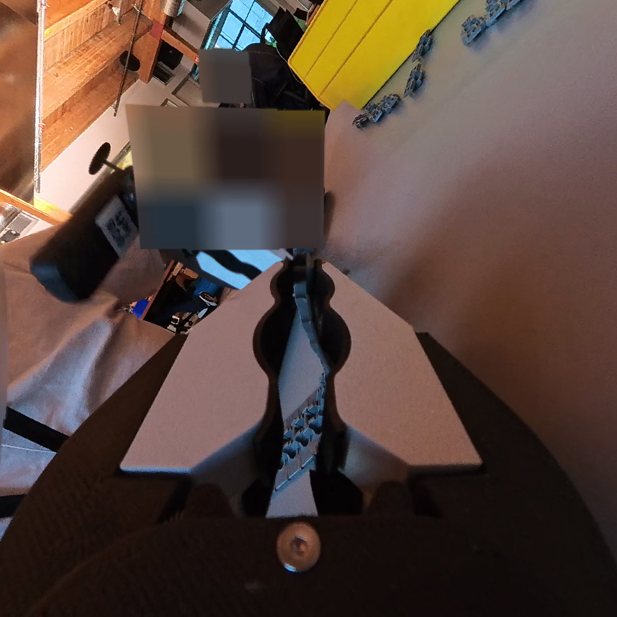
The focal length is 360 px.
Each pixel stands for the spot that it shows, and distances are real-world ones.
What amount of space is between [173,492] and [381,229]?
0.21m

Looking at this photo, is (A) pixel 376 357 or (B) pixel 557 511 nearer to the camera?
(B) pixel 557 511

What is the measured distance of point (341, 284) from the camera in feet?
0.38

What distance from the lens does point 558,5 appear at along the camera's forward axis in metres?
0.20

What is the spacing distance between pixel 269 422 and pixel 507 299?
107 millimetres

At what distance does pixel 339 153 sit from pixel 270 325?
0.38 metres

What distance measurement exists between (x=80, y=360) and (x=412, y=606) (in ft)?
1.27

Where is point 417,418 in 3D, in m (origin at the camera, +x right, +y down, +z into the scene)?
(0.022, 0.022, 0.074)

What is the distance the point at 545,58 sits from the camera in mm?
183

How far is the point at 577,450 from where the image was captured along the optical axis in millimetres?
97

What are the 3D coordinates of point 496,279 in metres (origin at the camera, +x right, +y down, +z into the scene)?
(0.075, -0.012, 0.146)

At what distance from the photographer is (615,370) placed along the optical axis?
98 millimetres

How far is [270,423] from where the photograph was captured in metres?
0.07

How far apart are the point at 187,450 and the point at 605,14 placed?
0.24 m

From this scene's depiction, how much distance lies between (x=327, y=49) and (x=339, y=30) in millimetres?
22

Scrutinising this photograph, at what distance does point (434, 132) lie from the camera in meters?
0.25

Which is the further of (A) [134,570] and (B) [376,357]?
(B) [376,357]

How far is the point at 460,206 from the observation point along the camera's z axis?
0.609 feet

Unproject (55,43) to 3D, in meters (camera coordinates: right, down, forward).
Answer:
(-3.104, -3.273, 4.299)

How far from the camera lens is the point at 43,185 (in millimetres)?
4836
